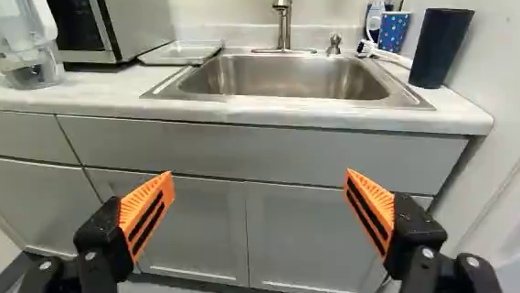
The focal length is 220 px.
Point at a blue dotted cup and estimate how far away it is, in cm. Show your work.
Position in the image: (396, 21)
Edges: (381, 29), (405, 32)
Apparent size = √((405 − 381)² + (32 − 29)²) = 24 px
True size ≈ 7.8 cm
Distance = focal length × true size ÷ apparent size = 220 × 7.8 ÷ 24 = 71.5 cm
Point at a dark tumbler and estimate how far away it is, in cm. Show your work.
Position in the image: (444, 28)
Edges: (429, 88), (450, 10)
Apparent size = √((450 − 429)² + (88 − 10)²) = 81 px
True size ≈ 16.6 cm
Distance = focal length × true size ÷ apparent size = 220 × 16.6 ÷ 81 = 45.1 cm
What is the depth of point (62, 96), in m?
0.51
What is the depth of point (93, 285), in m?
0.09
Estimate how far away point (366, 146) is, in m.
0.46
